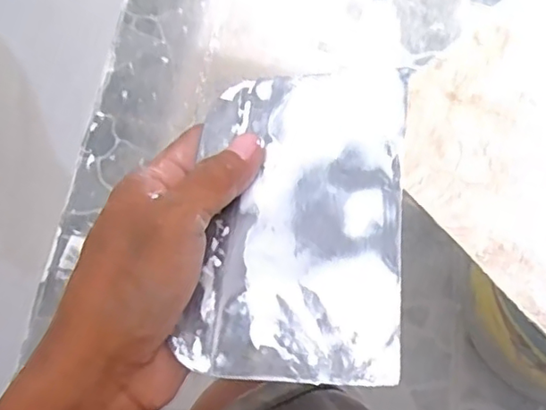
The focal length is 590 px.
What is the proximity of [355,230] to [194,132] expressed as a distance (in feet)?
0.31

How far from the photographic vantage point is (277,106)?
28.2 cm

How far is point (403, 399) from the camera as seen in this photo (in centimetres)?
69.8

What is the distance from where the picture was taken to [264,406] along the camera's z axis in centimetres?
28.8

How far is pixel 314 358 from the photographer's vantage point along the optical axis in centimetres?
22.1

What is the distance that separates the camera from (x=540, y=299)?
0.43m

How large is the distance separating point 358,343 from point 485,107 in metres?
0.34

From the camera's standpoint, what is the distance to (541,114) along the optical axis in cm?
48.4

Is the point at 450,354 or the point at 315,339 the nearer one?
the point at 315,339

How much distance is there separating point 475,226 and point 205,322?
0.951 ft

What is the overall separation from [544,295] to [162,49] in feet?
2.18

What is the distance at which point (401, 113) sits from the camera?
0.863 ft

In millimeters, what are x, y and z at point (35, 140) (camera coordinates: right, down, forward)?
(-259, -69, 660)

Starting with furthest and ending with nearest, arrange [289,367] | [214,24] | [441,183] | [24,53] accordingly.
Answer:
[214,24] > [24,53] > [441,183] > [289,367]

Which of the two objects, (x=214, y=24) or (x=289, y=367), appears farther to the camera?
(x=214, y=24)

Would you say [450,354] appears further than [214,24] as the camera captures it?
No

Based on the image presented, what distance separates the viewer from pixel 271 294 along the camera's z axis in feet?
0.78

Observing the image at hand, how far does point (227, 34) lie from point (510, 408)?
0.66 meters

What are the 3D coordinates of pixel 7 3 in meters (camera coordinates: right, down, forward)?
(-0.280, -0.212, 0.642)

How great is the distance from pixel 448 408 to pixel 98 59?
25.40 inches

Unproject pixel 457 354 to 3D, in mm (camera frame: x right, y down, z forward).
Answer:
(227, 184, 715)

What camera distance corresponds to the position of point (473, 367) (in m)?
0.71

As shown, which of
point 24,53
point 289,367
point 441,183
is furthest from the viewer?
point 24,53
